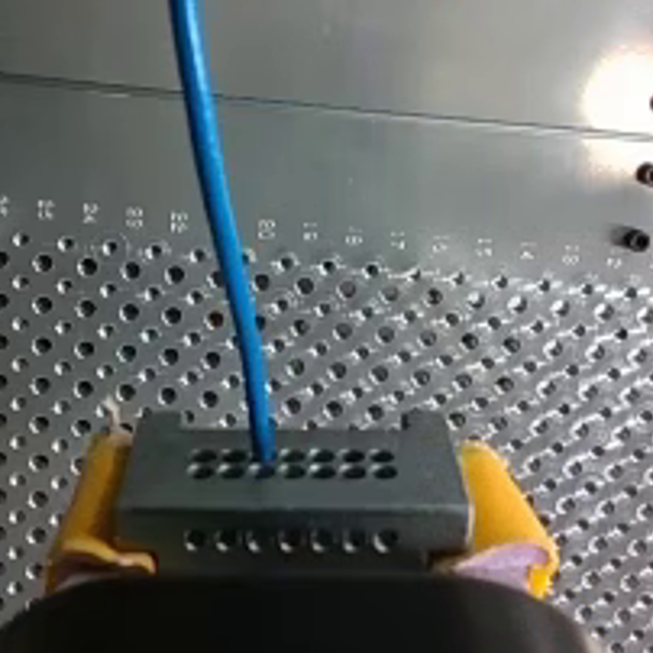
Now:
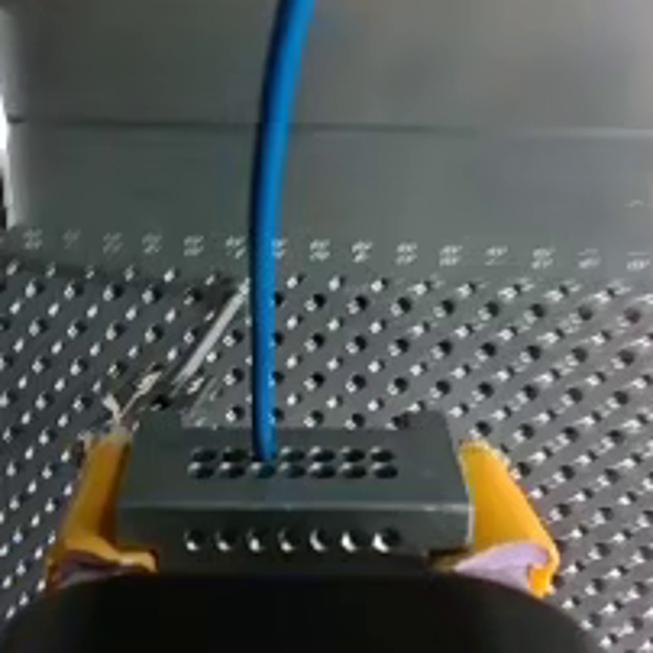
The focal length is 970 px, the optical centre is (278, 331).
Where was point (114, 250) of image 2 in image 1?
out of view
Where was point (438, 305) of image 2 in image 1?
[163, 269]
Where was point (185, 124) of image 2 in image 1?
out of view
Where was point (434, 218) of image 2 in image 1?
[159, 180]
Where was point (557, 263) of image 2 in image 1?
[276, 231]
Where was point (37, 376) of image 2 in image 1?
out of view
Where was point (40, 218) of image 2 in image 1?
out of view
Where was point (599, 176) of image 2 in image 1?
[314, 148]
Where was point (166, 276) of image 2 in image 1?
out of view
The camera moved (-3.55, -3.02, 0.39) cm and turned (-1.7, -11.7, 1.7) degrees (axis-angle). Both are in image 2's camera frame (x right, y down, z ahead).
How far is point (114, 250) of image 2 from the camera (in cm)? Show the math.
Same point in image 1: out of view, so can't triangulate
Depth ≈ 46.5 cm
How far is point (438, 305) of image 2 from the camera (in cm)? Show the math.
Same point in image 1: (163, 269)
Lens distortion: small
Corrected for the turn = (163, 269) rotated by (1.7, 11.7, -1.7) degrees = (360, 241)
Shift in x = 360 − 438 = -78 px
Pixels from centre = 360 − 278 = 82 px
Depth = (focal length × move right − pixels from centre × move ahead) / shift = (970 × (-3.55) − 82 × 0.39) / (-78) = (-3443.5 − 31.98) / (-78) = -3475.48 / (-78) = 44.6 cm
